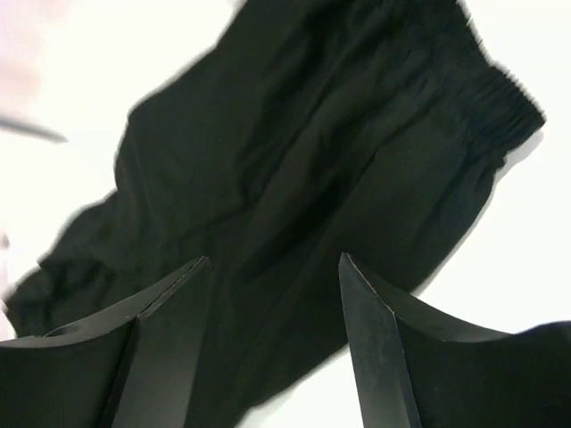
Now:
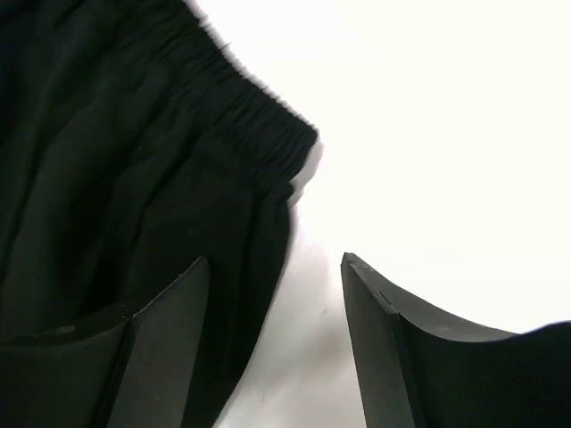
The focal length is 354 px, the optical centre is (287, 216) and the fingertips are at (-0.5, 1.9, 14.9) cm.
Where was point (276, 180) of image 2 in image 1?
[490, 151]
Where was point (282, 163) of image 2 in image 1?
[501, 137]
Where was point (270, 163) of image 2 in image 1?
[490, 134]
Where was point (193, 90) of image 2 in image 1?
[444, 67]
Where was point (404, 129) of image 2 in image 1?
out of view
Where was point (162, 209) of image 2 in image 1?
[392, 150]
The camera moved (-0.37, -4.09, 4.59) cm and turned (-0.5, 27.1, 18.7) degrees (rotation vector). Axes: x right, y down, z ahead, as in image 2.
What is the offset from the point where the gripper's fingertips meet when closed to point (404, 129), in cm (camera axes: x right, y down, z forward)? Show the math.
Same point in image 1: out of view, so can't triangulate
Depth by eye ≈ 16.6 cm
Right of the camera = (x - centre x) · depth / focal length = (404 - 287) · 16.6 / 354 = 5.5 cm
Down from the camera = (y - centre y) · depth / focal length = (129 - 216) · 16.6 / 354 = -4.1 cm
From the fingertips = (right, down, depth) - fingertips = (5.5, -4.1, 16.6) - (-0.5, 1.9, 14.9) = (6.0, -6.0, 1.7) cm
If I closed now, would that point be between the fingertips? no
